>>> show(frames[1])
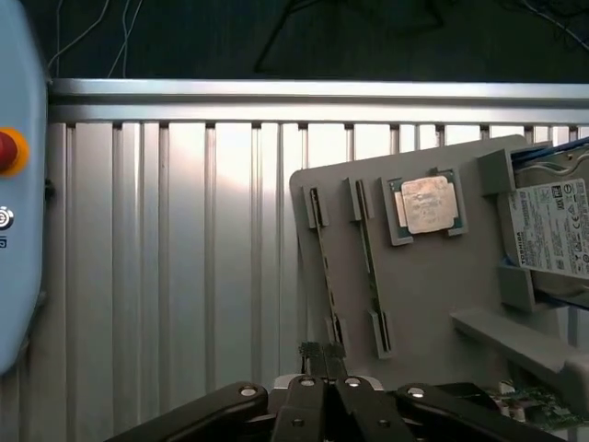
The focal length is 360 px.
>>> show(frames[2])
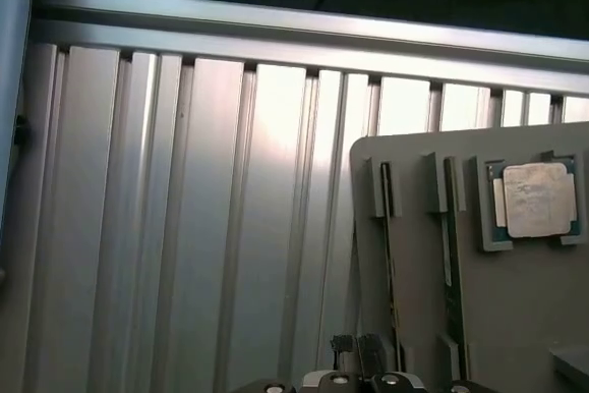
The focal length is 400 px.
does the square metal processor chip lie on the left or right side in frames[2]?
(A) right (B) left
A
